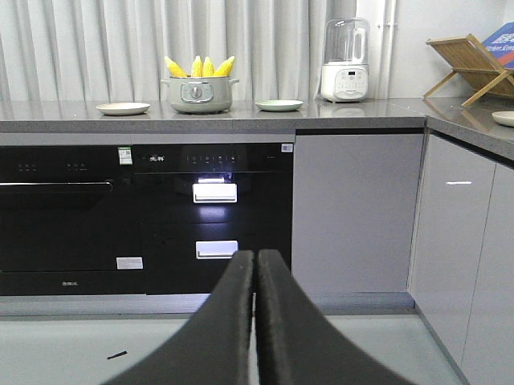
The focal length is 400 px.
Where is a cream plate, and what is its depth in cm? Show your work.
Position in the image: (120, 107)
Opposite edges: (98, 109), (147, 109)
Size in the image = 147 - 98 = 49 px
Physical size ≈ 17.2 cm
Depth = focal length × physical size / size in the image = 400 × 17.2 / 49 = 140.4 cm
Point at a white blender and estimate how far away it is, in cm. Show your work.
Position in the image: (345, 60)
Opposite edges: (323, 59), (367, 60)
Size in the image = √((367 - 323)² + (60 - 59)²) = 44 px
Physical size ≈ 21.0 cm
Depth = focal length × physical size / size in the image = 400 × 21.0 / 44 = 190.9 cm
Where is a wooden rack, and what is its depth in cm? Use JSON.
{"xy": [468, 58], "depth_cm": 160.7}
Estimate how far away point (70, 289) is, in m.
1.586
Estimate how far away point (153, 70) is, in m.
1.941
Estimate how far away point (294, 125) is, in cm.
138.2
